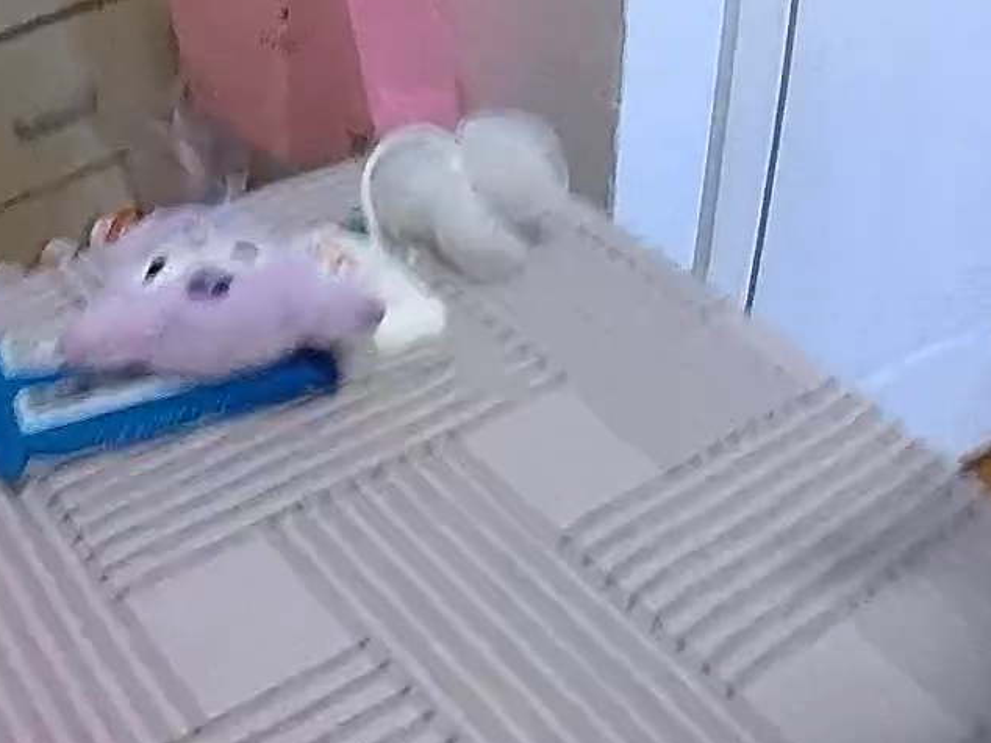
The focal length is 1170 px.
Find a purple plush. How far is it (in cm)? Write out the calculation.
Pixel: (202, 297)
Edges: (107, 289), (382, 314)
Size in the image = sqrt((382 - 107)^2 + (314 - 289)^2) = 276 px
Physical size: about 9.5 cm
Distance = focal length * physical size / size in the image = 1170 * 9.5 / 276 = 40.3 cm
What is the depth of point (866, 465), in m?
0.39
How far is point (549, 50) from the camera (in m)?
0.74
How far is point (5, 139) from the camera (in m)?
1.14
